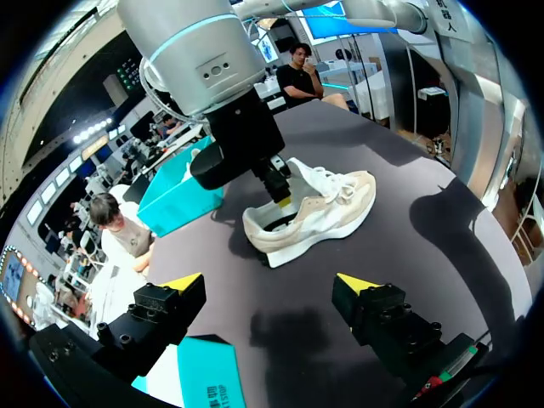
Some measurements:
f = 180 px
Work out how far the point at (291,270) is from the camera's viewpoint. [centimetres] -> Roughly 32.8 centimetres.
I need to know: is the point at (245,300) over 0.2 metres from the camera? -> yes
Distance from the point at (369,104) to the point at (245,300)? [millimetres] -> About 2242 millimetres, straight-line.
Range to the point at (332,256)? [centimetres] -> 31.4 centimetres or so.
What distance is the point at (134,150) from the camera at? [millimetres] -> It's 4420 millimetres away.
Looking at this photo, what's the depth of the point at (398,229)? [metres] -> Its depth is about 0.286 metres.
